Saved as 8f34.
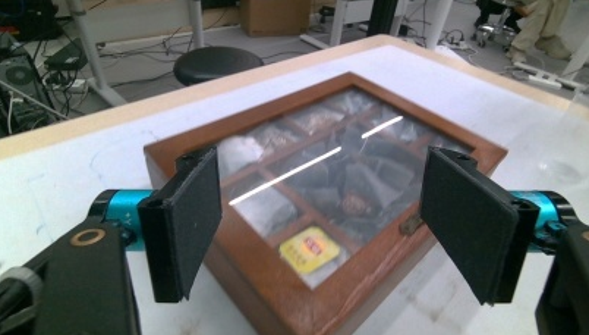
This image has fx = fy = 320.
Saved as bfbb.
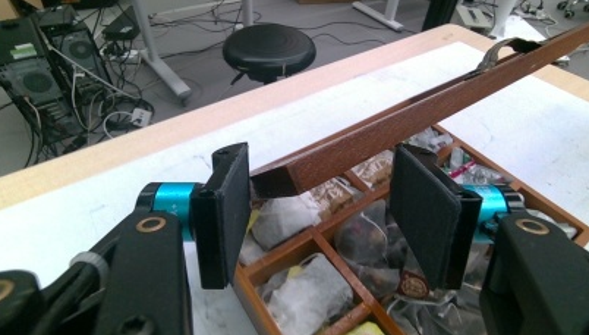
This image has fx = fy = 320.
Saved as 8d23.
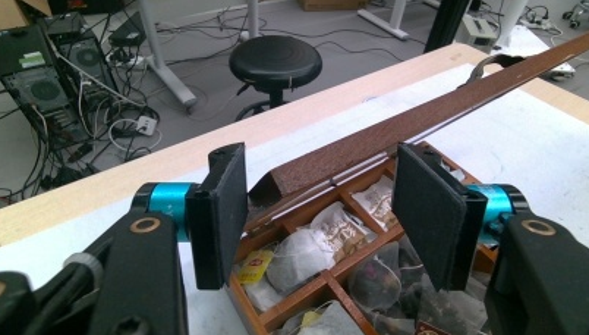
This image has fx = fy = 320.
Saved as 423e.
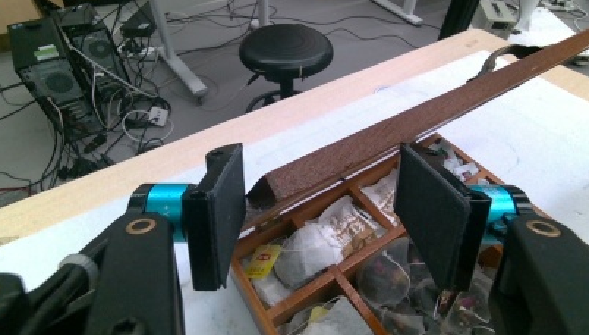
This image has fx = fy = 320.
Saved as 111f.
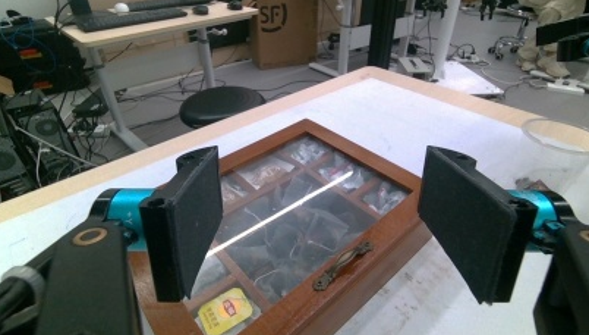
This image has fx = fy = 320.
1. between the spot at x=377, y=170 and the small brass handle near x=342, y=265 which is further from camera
The spot at x=377, y=170 is more distant.
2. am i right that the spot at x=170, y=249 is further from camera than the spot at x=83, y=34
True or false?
False.
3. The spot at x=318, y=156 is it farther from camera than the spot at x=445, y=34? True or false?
False.
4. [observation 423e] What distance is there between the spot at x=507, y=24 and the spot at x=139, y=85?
Best guess: 205.2cm.
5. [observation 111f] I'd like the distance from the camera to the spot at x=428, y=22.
It's about 286.1cm away.
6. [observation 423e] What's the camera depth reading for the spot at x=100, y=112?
The depth is 138.2cm.
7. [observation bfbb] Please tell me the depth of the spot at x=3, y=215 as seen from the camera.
About 30.2cm from the camera.
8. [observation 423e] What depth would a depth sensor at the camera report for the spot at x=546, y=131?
Approximately 43.5cm.
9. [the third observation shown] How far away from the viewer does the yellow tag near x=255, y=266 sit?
Looks like 25.5cm.
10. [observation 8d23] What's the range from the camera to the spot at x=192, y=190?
8.0cm, roughly.
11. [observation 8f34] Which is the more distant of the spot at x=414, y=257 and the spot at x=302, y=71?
The spot at x=302, y=71, by depth.
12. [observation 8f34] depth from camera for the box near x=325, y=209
Depth: 23.1cm.
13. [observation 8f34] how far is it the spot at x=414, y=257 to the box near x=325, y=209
roughly 6.9cm
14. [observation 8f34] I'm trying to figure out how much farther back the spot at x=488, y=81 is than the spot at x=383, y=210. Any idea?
That's about 34.7cm.
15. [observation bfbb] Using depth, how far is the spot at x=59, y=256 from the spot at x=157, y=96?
It's about 143.9cm.
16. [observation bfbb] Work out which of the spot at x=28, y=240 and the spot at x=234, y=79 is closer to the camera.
The spot at x=28, y=240 is closer.
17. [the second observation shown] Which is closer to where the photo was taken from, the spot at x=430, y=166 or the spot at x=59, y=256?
That would be the spot at x=430, y=166.
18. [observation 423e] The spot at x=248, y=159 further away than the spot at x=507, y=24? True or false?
False.
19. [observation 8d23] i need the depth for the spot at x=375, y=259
Maybe 25.8cm.
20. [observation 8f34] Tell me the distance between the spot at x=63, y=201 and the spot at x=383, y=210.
27.3cm
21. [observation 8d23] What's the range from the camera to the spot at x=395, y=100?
The camera is 50.3cm from the spot at x=395, y=100.
